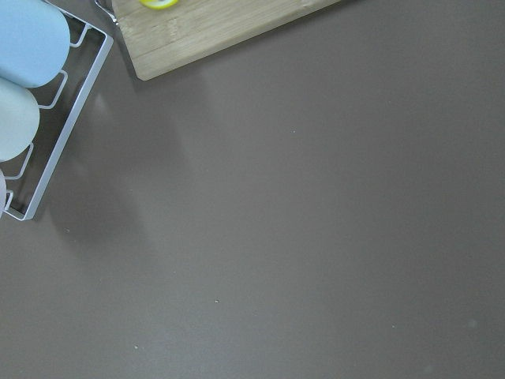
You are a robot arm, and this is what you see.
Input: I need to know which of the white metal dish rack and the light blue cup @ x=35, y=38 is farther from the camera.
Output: The white metal dish rack.
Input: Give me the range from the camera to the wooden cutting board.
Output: 37.1 centimetres.
